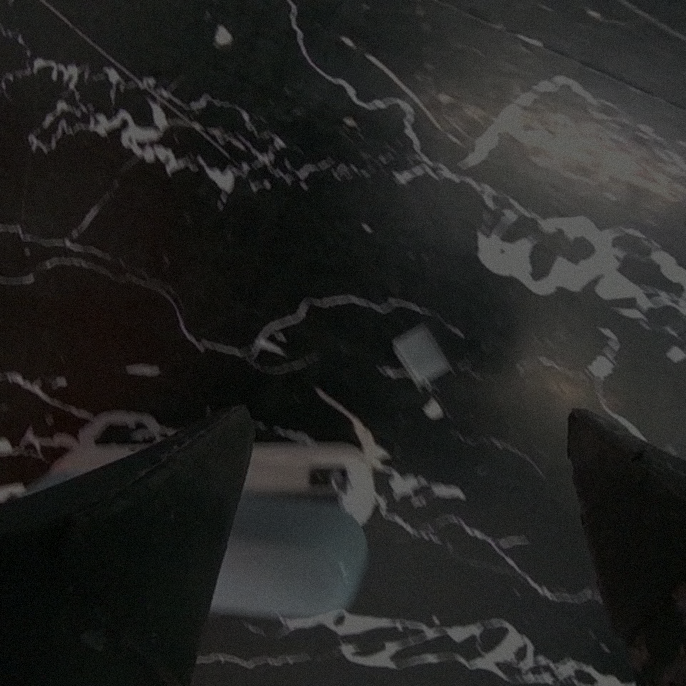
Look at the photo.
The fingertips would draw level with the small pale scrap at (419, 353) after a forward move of 3.4 cm.
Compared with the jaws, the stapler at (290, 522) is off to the left.
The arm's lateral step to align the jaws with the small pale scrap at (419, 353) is 0.4 cm to the right.
